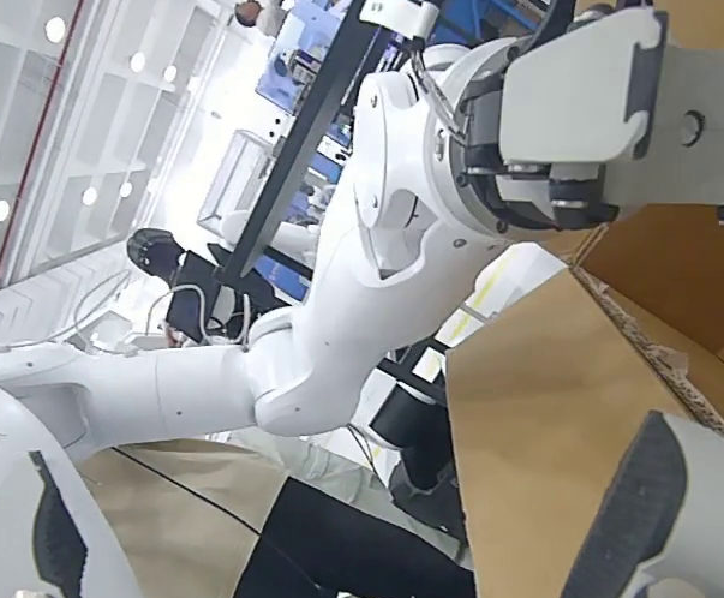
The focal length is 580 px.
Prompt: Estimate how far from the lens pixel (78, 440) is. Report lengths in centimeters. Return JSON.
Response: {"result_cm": 50.1}

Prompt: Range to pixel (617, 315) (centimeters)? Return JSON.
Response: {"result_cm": 35.9}

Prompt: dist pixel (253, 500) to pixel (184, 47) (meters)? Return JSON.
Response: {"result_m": 6.059}

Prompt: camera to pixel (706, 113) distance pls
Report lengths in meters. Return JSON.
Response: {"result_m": 0.161}

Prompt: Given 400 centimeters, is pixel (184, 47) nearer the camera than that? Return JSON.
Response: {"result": false}

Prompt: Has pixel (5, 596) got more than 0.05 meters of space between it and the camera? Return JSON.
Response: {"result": true}

